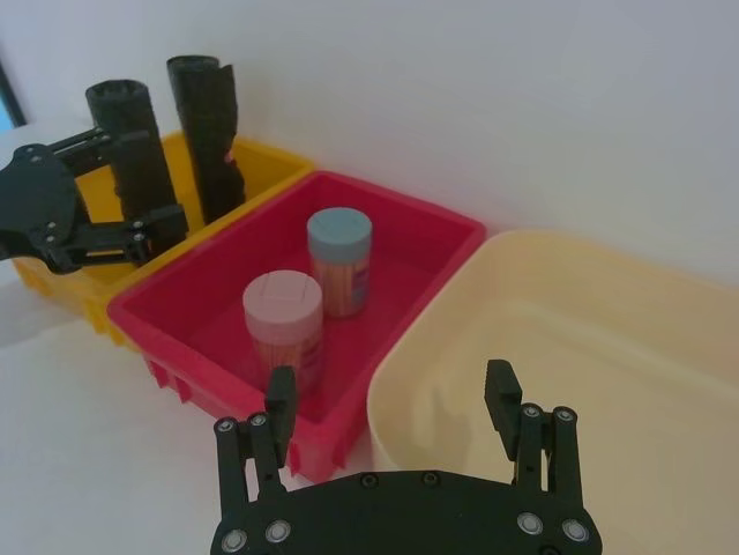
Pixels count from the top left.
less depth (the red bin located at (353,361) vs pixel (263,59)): The red bin located at (353,361).
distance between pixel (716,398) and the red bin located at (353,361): 257 millimetres.
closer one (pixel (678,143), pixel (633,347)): Pixel (678,143).
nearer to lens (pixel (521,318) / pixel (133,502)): Pixel (133,502).
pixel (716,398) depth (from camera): 314 millimetres.
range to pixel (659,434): 302 millimetres.
